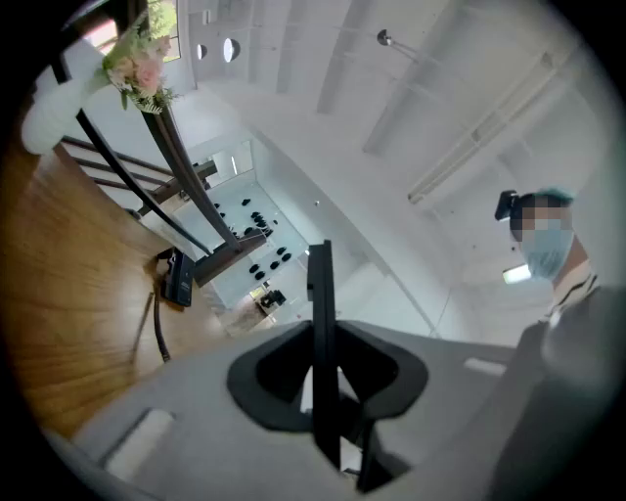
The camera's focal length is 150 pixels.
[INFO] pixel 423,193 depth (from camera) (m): 2.09
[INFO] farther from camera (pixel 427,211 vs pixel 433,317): pixel 427,211
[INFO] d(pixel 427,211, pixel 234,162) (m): 4.97
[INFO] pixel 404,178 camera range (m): 2.40
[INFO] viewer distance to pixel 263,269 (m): 3.40
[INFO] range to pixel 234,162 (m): 3.62
